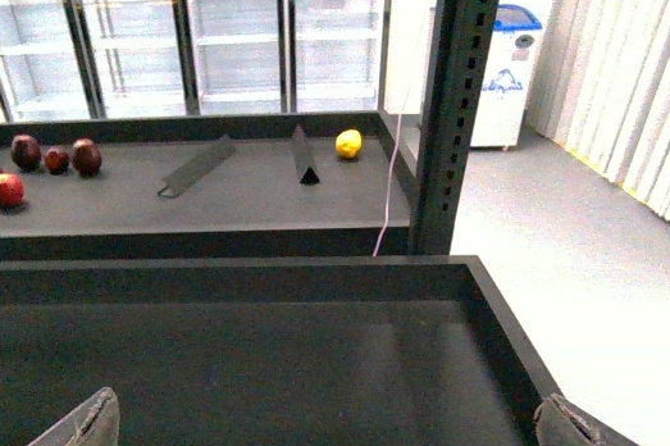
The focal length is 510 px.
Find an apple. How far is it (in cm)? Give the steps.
Pixel: (5, 187)
Edge pixels: (5, 173), (5, 206)
Size in pixels = 206 - 173 = 33 px
Actual size ≈ 7.8 cm
Distance = focal length * actual size / size in pixels = 510 * 7.8 / 33 = 120.5 cm
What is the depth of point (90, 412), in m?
0.088
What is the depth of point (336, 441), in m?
0.595
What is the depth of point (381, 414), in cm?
63.0
